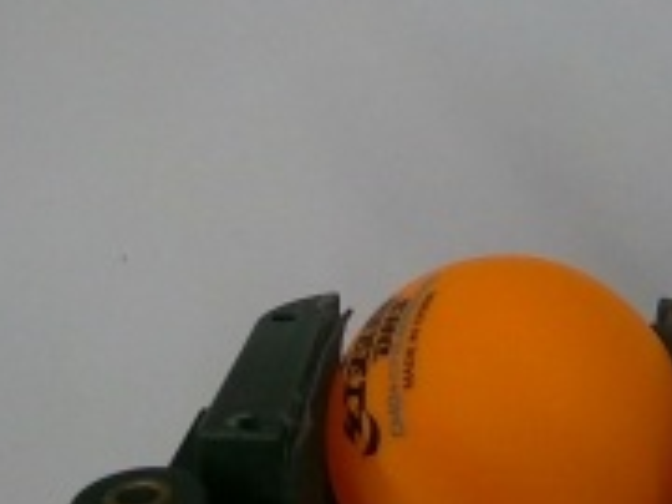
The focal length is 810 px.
<question>Is the gap between the camera and the spot at pixel <1, 479> smaller than 10 inches? Yes or no?</question>
<answer>Yes.</answer>
<question>How far back from the lens is the spot at pixel <184, 375>? Round it.</question>
<answer>6 inches.</answer>
<question>Give me the depth of the spot at pixel <382, 382>. Round it.</question>
<answer>3 inches.</answer>
<question>Which is further into the scene, the spot at pixel <505, 102> or the spot at pixel <599, 341>?</question>
<answer>The spot at pixel <505, 102>.</answer>
<question>Work out how far the spot at pixel <54, 136> is from the camera's viewpoint. Round it.</question>
<answer>7 inches.</answer>
<question>Find the distance between the spot at pixel <599, 341> and the spot at pixel <184, 375>. Round it.</question>
<answer>4 inches.</answer>
<question>Can you tell if the spot at pixel <561, 375> is more than 1.6 inches away from the camera? Yes or no?</question>
<answer>Yes.</answer>
